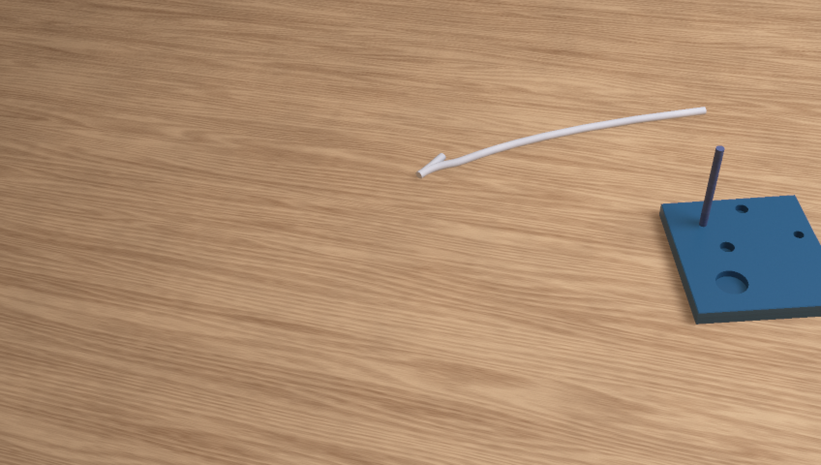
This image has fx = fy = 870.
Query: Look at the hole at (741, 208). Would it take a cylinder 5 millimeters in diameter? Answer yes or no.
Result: Yes
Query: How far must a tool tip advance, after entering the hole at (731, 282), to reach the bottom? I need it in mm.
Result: 6
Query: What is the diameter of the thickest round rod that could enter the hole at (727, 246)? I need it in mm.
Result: 10
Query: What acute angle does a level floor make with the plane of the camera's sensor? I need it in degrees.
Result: 46
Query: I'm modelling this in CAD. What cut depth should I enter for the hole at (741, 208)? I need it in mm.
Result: 6
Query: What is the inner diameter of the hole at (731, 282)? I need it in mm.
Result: 21
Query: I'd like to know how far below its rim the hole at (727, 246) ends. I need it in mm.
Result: 7
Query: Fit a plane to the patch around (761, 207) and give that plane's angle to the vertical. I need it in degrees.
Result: 90
